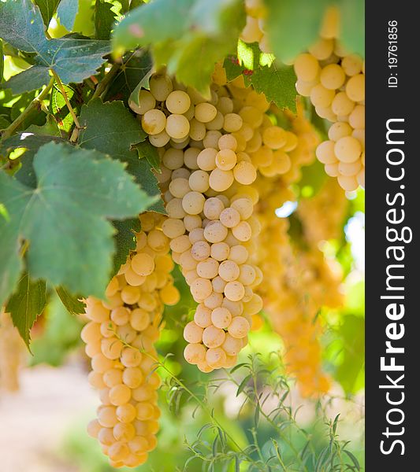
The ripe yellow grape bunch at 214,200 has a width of 4.1 in.
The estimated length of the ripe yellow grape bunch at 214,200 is 9.4 in.
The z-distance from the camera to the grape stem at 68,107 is 30.0 in.
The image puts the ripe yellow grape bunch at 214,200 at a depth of 29.8 in.
